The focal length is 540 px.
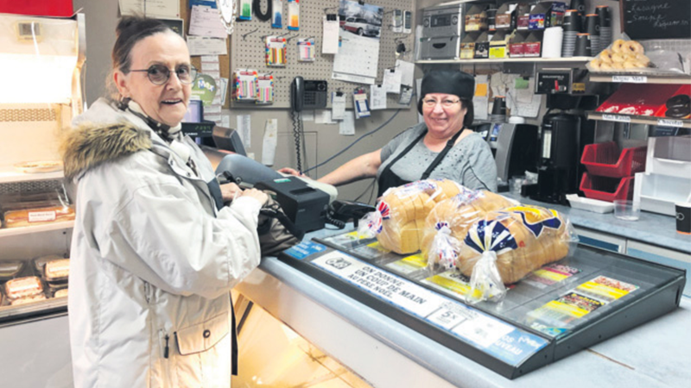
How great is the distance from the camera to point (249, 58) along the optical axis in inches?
152

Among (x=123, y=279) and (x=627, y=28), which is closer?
(x=123, y=279)

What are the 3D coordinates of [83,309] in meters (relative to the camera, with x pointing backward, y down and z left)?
(-1.50, 0.32, 0.72)

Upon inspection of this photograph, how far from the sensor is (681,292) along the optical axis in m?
1.43

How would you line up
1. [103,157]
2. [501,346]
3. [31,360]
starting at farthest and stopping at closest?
[31,360] > [103,157] > [501,346]

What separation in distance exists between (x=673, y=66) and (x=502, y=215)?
1.99 metres

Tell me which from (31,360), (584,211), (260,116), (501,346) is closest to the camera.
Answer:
(501,346)

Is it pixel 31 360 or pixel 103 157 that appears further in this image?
pixel 31 360

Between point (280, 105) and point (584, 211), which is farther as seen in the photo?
point (280, 105)

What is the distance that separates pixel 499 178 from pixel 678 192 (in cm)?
103

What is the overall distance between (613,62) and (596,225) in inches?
35.8

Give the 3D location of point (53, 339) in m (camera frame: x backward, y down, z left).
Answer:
(-2.62, 0.70, 1.41)

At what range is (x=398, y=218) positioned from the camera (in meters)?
1.59

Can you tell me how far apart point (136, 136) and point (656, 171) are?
2587 millimetres

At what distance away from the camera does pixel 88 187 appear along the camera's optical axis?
139 centimetres

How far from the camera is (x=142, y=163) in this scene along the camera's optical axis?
54.3 inches

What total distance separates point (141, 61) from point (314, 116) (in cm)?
281

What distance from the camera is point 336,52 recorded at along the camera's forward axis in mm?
4262

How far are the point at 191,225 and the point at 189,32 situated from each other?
2571 millimetres

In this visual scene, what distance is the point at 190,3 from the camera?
11.7ft

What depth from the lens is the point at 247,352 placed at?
2.07 m

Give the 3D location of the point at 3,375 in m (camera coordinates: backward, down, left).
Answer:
(-2.53, 0.85, 1.59)

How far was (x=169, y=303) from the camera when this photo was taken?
1.50 metres
